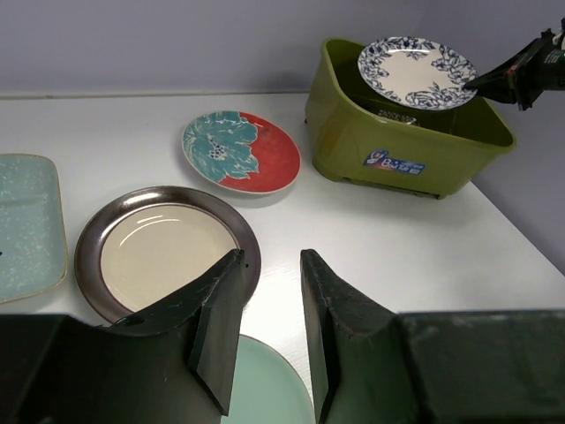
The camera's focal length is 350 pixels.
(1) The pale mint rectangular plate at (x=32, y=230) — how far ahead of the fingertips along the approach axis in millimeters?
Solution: 166mm.
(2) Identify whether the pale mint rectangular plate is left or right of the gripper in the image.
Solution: Left.
